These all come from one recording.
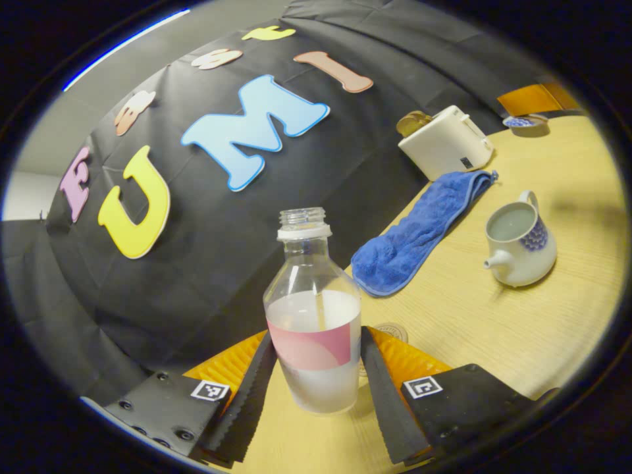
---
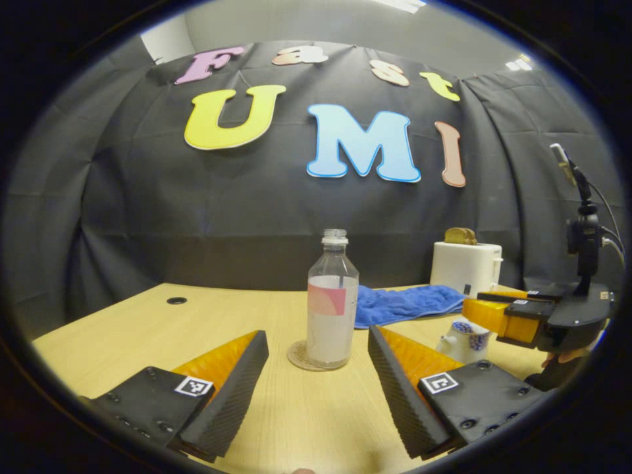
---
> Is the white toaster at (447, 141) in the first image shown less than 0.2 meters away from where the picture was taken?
No
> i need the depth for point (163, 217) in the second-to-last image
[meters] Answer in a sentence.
I'd say 0.460 meters.
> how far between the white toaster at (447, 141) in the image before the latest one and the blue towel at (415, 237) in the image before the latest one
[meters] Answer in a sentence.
That's roughly 0.282 meters.
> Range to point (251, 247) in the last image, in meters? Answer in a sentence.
It's about 0.569 meters away.
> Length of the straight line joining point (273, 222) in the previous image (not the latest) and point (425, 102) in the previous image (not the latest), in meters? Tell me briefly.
Close to 0.696 meters.
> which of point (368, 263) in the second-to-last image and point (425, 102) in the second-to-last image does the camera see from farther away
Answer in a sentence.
Point (425, 102) in the second-to-last image is farther.
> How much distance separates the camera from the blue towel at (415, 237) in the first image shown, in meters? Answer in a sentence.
The depth is 0.348 meters.
